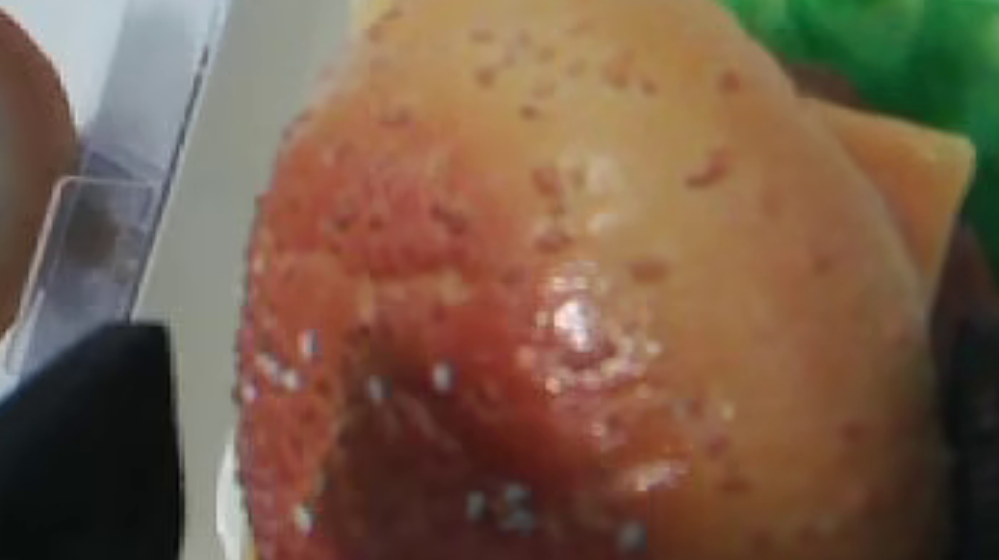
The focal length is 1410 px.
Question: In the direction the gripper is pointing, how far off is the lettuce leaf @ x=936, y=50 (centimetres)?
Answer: approx. 6.0 centimetres

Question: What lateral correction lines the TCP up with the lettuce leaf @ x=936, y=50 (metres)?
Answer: right: 0.047 metres

